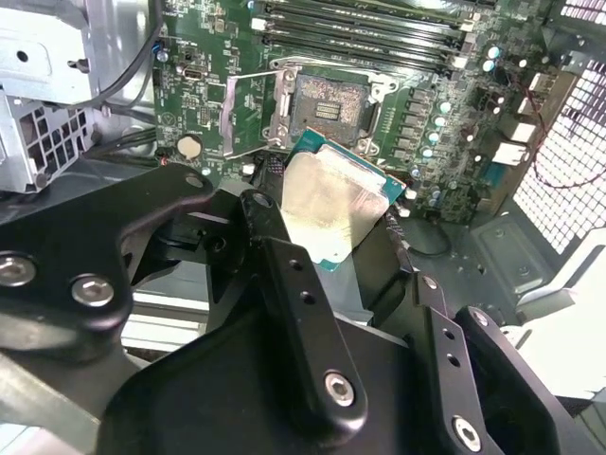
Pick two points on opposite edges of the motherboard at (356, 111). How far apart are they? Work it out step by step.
Real span ≈ 30.5 cm
Endpoints: (156, 111), (535, 111)
Span in pixels = 535 - 156 = 379 px
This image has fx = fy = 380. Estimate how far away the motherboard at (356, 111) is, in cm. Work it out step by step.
Distance from the camera = focal length · real span / span in pixels = 380 · 30.5 / 379 = 30.6 cm
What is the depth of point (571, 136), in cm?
25.6
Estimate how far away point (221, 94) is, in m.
0.30
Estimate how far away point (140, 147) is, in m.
0.35
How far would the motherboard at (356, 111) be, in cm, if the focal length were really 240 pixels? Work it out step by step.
Distance from the camera = focal length · real span / span in pixels = 240 · 30.5 / 379 = 19.3 cm
